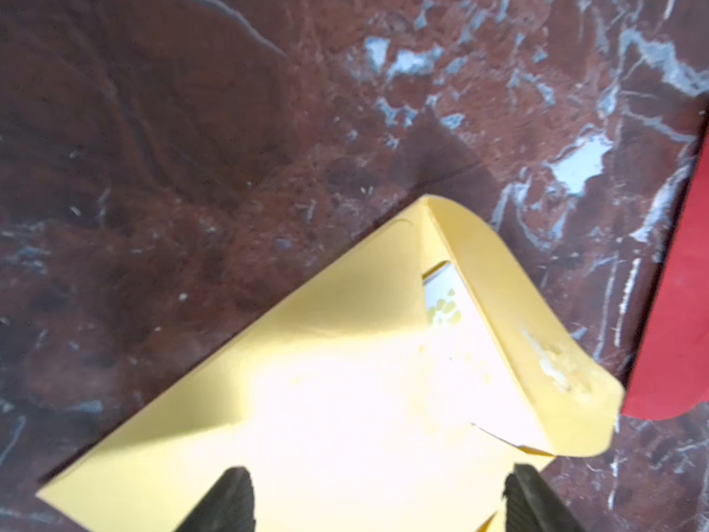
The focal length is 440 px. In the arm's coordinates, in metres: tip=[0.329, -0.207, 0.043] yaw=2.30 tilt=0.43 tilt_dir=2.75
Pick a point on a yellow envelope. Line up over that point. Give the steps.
Yellow envelope: pixel (414, 377)
Spot straight below the gripper: (341, 411)
Gap right in the picture ≈ 0.022 m
Gap up in the picture ≈ 0.006 m
Picture right, in the arm's axes = (cos(yaw), sin(yaw)) = (cos(2.30), sin(2.30)) = (-0.666, 0.746)
Picture up, in the arm's axes = (-sin(yaw), cos(yaw)) = (-0.746, -0.666)
Move = gap right × picture right + gap up × picture up = 0.022 × (-0.666, 0.746) + 0.006 × (-0.746, -0.666) = (-0.019, 0.012) m
New position = tip + move = (0.329, -0.207) + (-0.019, 0.012) = (0.310, -0.195) m
Distance to move = √((-0.019)² + 0.012²) = 0.022 m
Lined up before moving (within 0.02 m)? 0.022 ≥ 0.02, so no
